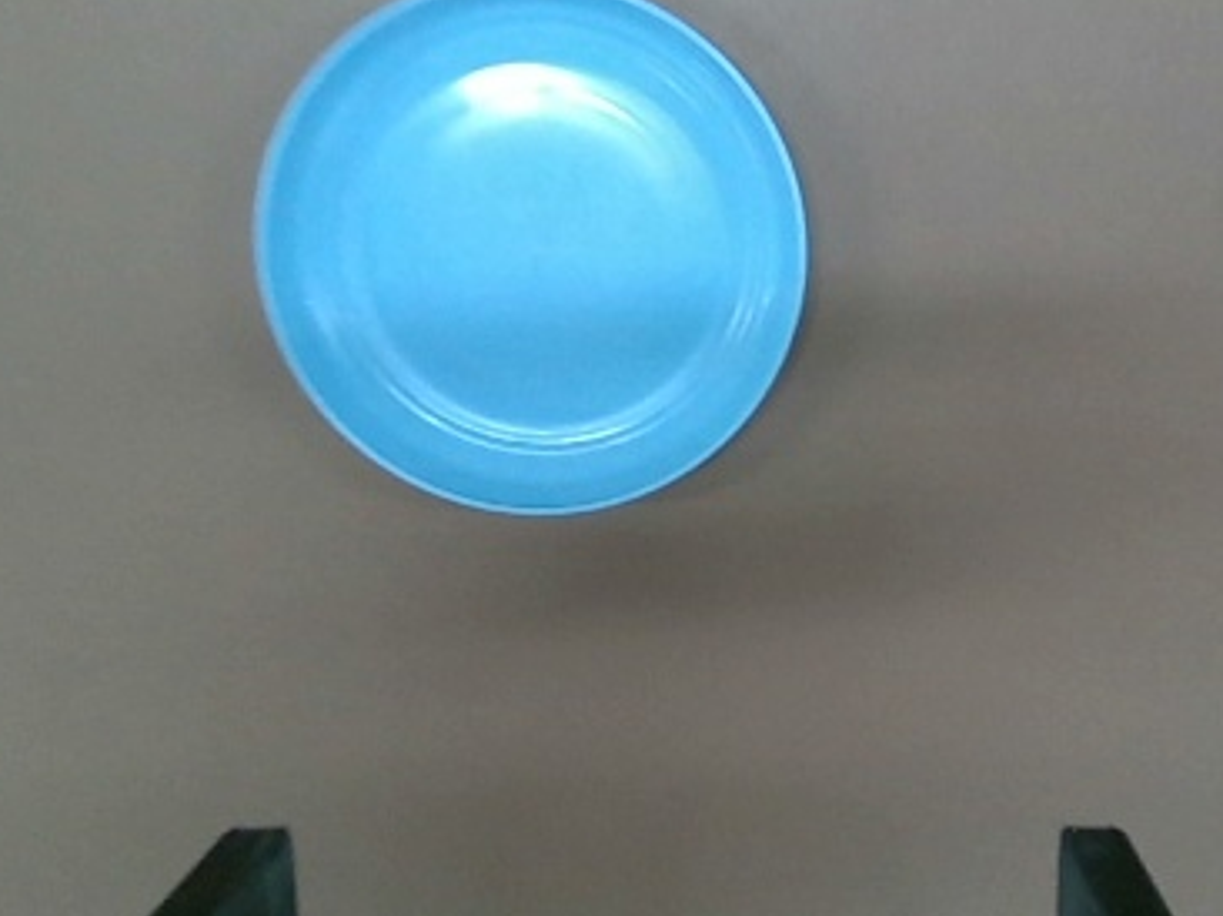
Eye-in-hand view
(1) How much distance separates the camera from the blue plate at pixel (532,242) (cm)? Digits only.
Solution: 48.5
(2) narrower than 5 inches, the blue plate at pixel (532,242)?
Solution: no
